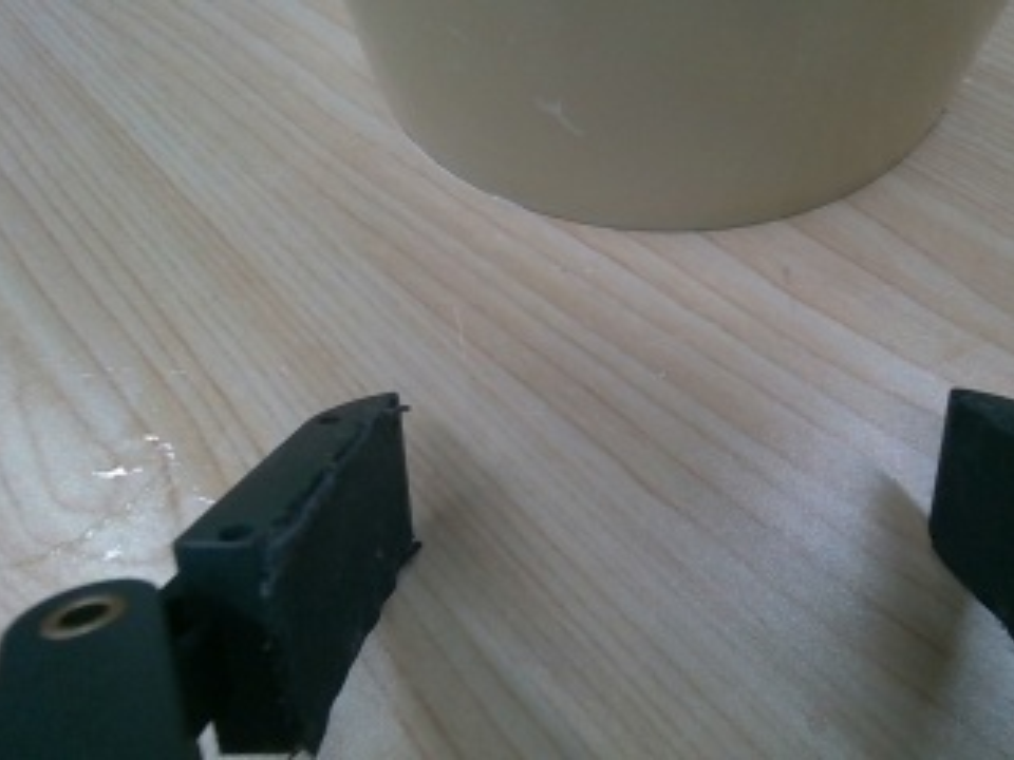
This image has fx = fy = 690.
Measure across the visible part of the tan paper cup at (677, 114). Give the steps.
Actual size ≈ 10.6 cm
Edge pixels: (394, 114), (936, 114)
Apparent size = 936 - 394 = 542 px
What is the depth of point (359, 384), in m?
0.12
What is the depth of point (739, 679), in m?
0.09
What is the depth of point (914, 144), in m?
0.14
